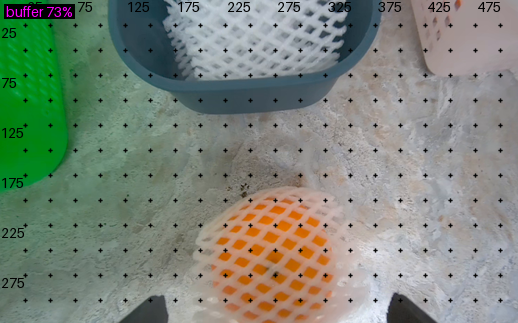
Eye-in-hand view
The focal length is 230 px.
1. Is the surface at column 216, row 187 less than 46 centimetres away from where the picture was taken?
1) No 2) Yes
2)
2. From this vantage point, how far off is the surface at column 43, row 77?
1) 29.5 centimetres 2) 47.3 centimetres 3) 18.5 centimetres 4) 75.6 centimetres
3)
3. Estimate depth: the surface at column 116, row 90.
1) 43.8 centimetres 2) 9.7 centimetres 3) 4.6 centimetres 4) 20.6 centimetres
4)
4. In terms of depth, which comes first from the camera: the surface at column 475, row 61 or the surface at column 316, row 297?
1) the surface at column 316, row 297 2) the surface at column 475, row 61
1)
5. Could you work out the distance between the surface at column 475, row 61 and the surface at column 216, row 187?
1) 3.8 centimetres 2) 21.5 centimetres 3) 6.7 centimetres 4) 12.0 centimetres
2)
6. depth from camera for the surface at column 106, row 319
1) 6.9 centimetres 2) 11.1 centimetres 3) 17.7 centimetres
3)
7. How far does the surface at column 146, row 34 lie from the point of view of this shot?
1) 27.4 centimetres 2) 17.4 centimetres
2)
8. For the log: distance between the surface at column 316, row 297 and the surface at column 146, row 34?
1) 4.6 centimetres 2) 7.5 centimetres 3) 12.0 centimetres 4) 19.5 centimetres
4)
